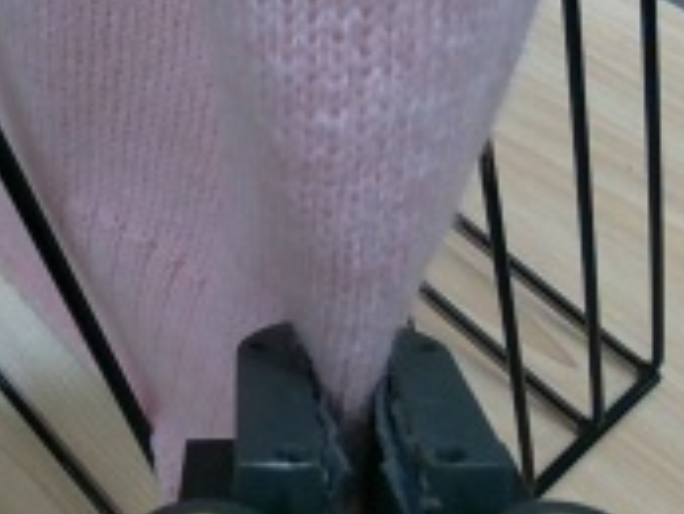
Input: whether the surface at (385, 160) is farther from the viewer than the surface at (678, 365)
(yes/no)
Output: no
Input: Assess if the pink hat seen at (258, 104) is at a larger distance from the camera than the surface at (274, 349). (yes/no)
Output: no
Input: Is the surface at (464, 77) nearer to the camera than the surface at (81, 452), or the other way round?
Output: the surface at (464, 77)
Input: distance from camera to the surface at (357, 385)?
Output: around 0.095 m
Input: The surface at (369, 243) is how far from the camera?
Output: around 0.086 m
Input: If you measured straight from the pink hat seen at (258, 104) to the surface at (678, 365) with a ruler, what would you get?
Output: around 0.241 m
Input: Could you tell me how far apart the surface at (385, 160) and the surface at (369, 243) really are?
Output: around 0.009 m
